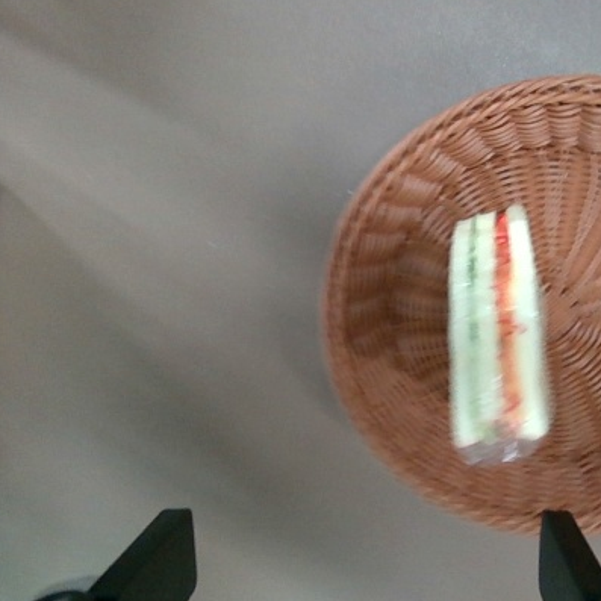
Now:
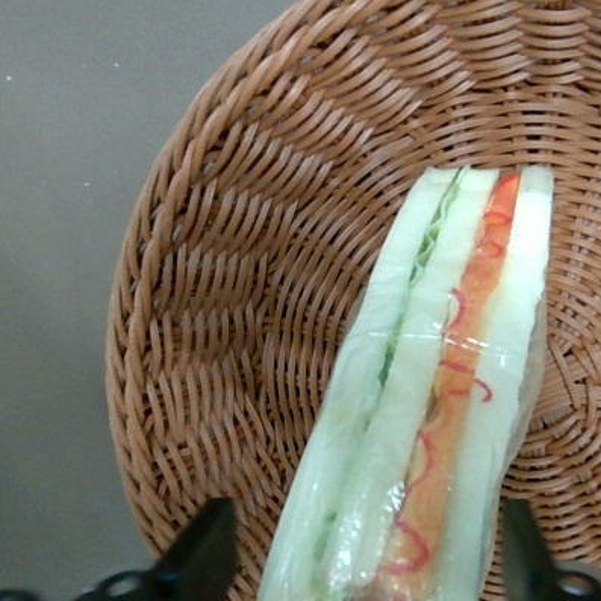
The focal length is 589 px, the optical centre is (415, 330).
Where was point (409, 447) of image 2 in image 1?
[495, 363]
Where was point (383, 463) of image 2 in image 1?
[487, 373]
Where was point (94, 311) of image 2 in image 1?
[296, 353]
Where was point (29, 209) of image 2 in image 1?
[243, 310]
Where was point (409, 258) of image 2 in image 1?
[465, 277]
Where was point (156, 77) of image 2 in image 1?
[290, 216]
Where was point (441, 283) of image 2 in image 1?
[485, 285]
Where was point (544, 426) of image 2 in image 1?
[562, 334]
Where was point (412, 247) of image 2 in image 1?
[464, 270]
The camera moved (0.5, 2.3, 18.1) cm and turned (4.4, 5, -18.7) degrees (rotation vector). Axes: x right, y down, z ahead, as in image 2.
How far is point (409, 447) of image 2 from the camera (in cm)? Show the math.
Match in image 1: (495, 363)
Lens distortion: small
Corrected for the turn = (495, 363) rotated by (-4.4, -5, 18.7) degrees = (422, 423)
Parallax in y = 423 − 447 = -24 px
Pixels from centre = 423 − 330 = 93 px
Depth = (focal length × move down − pixels from centre × move ahead) ÷ parallax = (589 × 2.3 − 93 × 18.1) ÷ (-24) = (1354.7 − 1683.3) ÷ (-24) = -328.6 ÷ (-24) = 13.7 cm
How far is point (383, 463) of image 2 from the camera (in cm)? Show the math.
Match in image 1: (487, 373)
Lens distortion: small
Corrected for the turn = (487, 373) rotated by (-4.4, -5, 18.7) degrees = (412, 430)
Parallax in y = 430 − 463 = -33 px
Pixels from centre = 430 − 330 = 100 px
Depth = (focal length × move down − pixels from centre × move ahead) ÷ parallax = (589 × 2.3 − 100 × 18.1) ÷ (-33) = (1354.7 − 1810) ÷ (-33) = -455.3 ÷ (-33) = 13.8 cm
